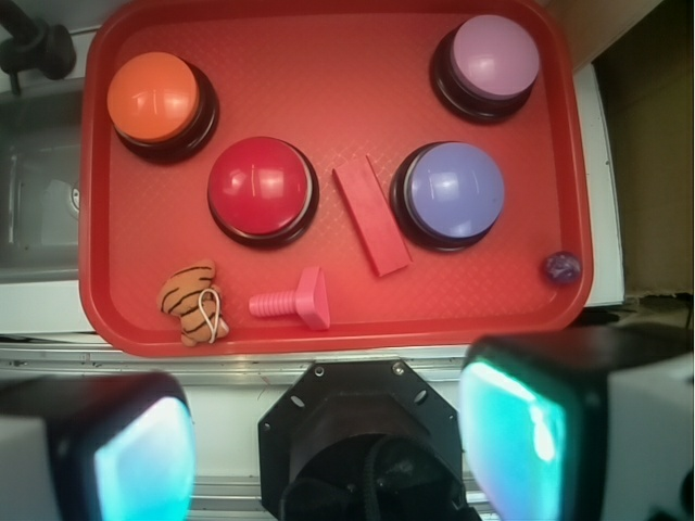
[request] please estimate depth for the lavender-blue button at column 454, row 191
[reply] Around 259 millimetres
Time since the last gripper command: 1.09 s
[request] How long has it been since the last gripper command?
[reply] It has been 1.09 s since the last gripper command.
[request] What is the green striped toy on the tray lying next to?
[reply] The striped toy is orange-brown rather than green, and it lies next to a pink toy bolt.
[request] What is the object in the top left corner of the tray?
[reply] An orange dome-shaped push button
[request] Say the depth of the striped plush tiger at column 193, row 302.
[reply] Around 251 millimetres
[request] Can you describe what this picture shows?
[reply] A red tray holds several colourful dome buttons and a few small toys, with a sink to its left and dark gripper parts with glowing pads in the foreground.
